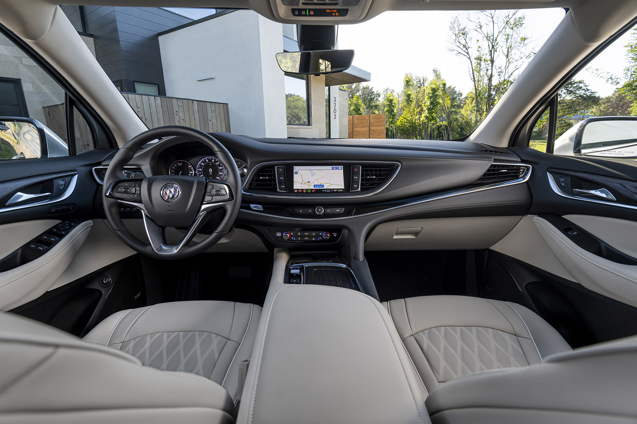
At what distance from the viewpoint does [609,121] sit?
5.63 feet

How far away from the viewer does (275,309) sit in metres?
0.90

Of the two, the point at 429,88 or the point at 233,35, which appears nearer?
the point at 429,88

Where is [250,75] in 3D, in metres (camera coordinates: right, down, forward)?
(-1.54, -3.07, 7.07)

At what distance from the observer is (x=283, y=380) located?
0.61 m

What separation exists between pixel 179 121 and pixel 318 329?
6.45m

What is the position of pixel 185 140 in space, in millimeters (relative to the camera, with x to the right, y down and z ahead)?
(-688, -372, 1621)

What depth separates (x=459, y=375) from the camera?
1119mm

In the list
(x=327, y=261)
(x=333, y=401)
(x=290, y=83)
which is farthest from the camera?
(x=290, y=83)

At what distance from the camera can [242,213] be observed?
6.06ft

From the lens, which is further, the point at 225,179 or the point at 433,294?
the point at 433,294

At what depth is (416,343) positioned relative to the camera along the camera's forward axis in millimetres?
1267

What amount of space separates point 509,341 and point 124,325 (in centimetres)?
159

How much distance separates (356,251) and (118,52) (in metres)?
7.86

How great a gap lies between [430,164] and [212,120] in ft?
20.3

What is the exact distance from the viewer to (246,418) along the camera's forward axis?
1.72 feet

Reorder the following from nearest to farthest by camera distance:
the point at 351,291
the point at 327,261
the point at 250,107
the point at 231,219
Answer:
the point at 351,291
the point at 231,219
the point at 327,261
the point at 250,107

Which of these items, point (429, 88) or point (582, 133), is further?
point (429, 88)

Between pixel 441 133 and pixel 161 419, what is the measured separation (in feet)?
8.10

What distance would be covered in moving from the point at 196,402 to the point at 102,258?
1748 millimetres

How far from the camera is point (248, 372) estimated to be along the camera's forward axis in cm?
66

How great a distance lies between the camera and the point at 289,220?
1.86 m

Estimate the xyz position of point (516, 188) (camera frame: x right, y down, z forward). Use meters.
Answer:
(1.19, -0.14, 1.89)
